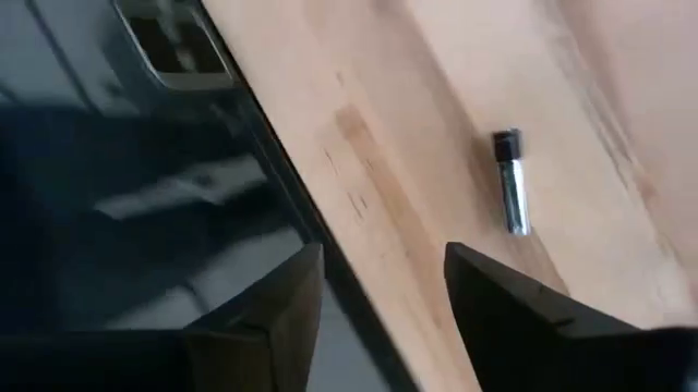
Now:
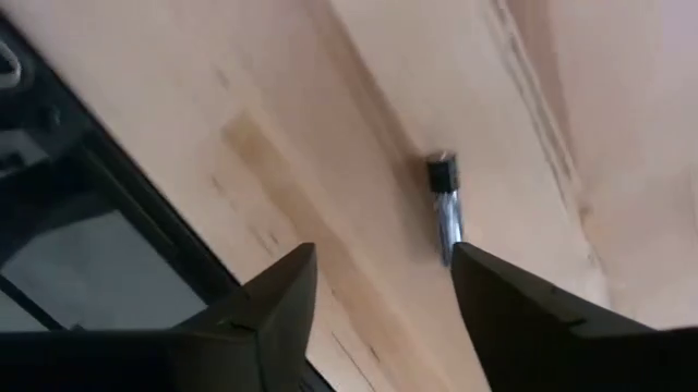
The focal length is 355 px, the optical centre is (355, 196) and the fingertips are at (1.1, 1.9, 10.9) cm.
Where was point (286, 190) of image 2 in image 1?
[376, 163]
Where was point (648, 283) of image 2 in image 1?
out of view
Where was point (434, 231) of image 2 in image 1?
[497, 201]
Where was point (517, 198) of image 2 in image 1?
[577, 175]
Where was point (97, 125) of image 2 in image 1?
[261, 112]
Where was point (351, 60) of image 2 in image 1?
[431, 66]
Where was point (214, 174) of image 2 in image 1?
[326, 148]
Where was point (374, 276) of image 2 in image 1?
[442, 241]
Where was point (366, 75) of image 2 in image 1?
[441, 76]
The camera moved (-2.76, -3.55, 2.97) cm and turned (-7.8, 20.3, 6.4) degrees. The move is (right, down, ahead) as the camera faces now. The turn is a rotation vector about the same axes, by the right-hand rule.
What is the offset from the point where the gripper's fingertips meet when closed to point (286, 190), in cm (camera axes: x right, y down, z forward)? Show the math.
In image 1: (376, 163)
Lens distortion: small
Without the rotation = (376, 163) rotated by (7.8, -20.3, -6.4) degrees = (239, 115)
Parallax in y = 115 - 190 = -75 px
Pixels from centre = 115 - 196 = -81 px
Depth = (focal length × move down - pixels from centre × move ahead) / parallax = (355 × (-3.55) - (-81) × 2.97) / (-75) = (-1260.25 - (-240.57)) / (-75) = -1019.68 / (-75) = 13.6 cm
Right of the camera = (x - centre x) × depth / focal length = (286 - 355) × 13.6 / 355 = -2.6 cm
Down from the camera = (y - centre y) × depth / focal length = (190 - 196) × 13.6 / 355 = -0.2 cm
From the fingertips = (right, down, depth) - fingertips = (-2.6, -0.2, 13.6) - (1.1, 1.9, 10.9) = (-3.7, -2.1, 2.7) cm
Between the fingers? no
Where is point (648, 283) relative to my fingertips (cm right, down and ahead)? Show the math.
In image 1: out of view, so can't triangulate
Depth ≈ 13.6 cm
Right of the camera ≈ 11.4 cm
Down from the camera ≈ 3.4 cm
From the fingertips = (right, down, depth) - fingertips = (11.4, 3.4, 13.6) - (1.1, 1.9, 10.9) = (10.3, 1.5, 2.7) cm
Between the fingers? no
